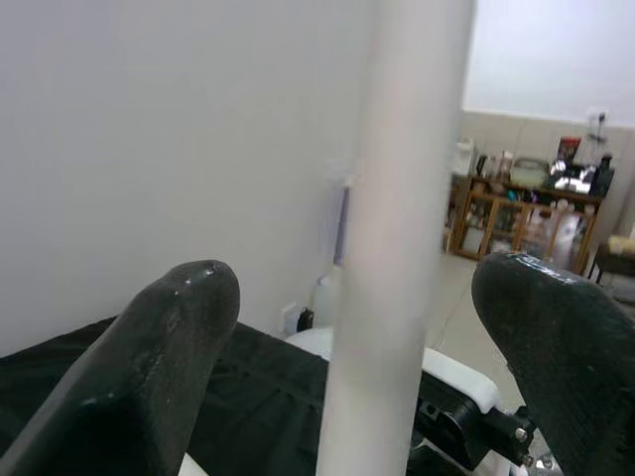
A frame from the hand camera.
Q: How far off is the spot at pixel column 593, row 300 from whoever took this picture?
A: 6.9 cm
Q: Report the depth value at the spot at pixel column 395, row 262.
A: 9.7 cm
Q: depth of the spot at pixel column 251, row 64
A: 81.8 cm
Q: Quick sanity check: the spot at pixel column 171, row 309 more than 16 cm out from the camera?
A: No
